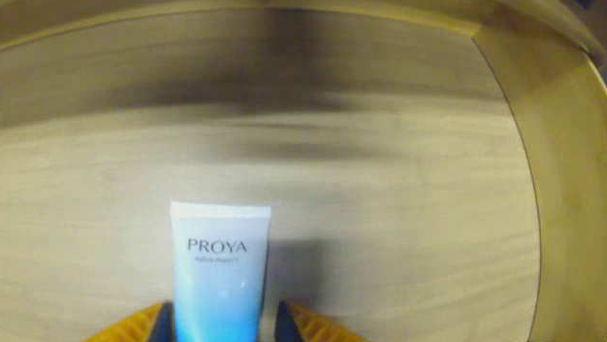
Input: Which is further into the scene, the point at (339, 8) or the point at (210, 54)?
Output: the point at (339, 8)
Input: Judging from the image, how far is the point at (210, 54) from the point at (165, 64)? A rough figure will do.
Output: 3 cm
Input: Could you work out the distance between the point at (266, 87) and the point at (339, 8)? A rough figure will do.
Output: 11 cm
Input: how far away is the point at (268, 22) from the point at (394, 8)
A rough figure will do.
Output: 10 cm
